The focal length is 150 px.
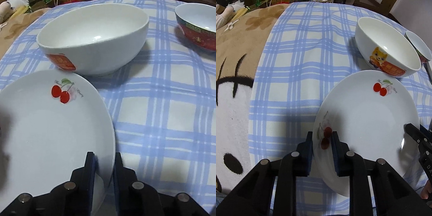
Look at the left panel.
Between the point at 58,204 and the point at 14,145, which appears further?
the point at 14,145

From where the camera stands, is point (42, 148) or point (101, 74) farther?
point (101, 74)

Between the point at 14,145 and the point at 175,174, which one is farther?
the point at 14,145

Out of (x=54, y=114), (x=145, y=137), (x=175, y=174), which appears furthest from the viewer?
(x=54, y=114)

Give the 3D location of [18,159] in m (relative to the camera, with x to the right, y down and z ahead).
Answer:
(-0.104, 0.059, 0.141)

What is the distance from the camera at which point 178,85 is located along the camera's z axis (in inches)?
5.86

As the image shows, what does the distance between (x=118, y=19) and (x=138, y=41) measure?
0.081 meters

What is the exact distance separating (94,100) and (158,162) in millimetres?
81

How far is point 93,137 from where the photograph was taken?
0.130 metres

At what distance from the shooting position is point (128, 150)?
0.130 metres

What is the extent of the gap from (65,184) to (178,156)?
0.327 feet

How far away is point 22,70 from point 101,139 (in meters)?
0.185

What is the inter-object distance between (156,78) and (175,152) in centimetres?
8.3

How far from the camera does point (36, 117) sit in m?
0.163

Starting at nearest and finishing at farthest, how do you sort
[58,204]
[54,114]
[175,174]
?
[58,204]
[175,174]
[54,114]

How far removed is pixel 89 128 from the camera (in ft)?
0.448

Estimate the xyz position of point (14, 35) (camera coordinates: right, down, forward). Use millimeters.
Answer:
(-256, -207, 318)

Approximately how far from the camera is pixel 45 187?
0.123 metres

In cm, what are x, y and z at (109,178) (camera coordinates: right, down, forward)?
(0.2, 5.0, 9.8)

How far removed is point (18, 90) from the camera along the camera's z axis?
16.6cm

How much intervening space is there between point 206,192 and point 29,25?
1.524ft

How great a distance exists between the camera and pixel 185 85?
14.8 cm

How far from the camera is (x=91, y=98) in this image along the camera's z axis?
0.453 feet
